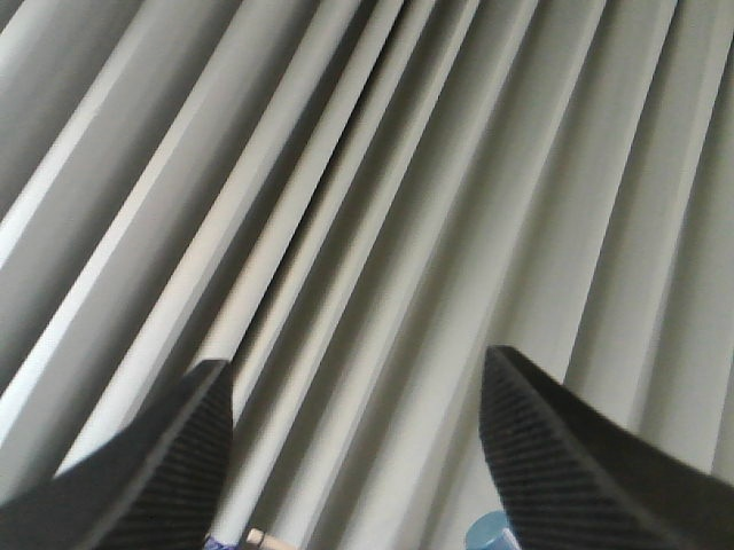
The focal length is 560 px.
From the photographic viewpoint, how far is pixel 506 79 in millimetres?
1057

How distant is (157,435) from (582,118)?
107.3cm

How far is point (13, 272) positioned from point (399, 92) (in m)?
0.65

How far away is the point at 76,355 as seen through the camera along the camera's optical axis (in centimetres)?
75.1

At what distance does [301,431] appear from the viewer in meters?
0.83

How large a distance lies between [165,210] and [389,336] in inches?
14.98

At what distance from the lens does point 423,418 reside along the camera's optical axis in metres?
0.84

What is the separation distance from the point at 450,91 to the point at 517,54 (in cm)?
17.7

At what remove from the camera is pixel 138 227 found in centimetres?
79.7

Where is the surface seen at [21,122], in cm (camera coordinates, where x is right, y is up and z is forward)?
(-49.8, 18.4, 81.6)

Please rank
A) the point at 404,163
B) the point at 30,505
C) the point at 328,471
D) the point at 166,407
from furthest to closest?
the point at 404,163
the point at 328,471
the point at 166,407
the point at 30,505

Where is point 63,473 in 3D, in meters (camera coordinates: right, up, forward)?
(-0.040, -0.030, 0.075)

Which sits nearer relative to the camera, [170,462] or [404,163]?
[170,462]

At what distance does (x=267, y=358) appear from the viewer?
0.83m

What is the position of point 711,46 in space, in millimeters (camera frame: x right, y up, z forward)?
(647, 382, 1064)

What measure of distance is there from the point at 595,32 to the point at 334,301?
75.6cm

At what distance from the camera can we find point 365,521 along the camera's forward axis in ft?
2.63

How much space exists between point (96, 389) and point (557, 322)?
691 millimetres

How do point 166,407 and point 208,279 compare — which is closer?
point 166,407

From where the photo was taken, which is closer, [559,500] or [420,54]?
[559,500]

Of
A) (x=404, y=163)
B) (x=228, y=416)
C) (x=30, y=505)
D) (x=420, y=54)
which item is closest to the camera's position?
(x=30, y=505)

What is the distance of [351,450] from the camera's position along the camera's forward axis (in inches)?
33.64

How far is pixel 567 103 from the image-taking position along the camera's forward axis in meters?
1.01
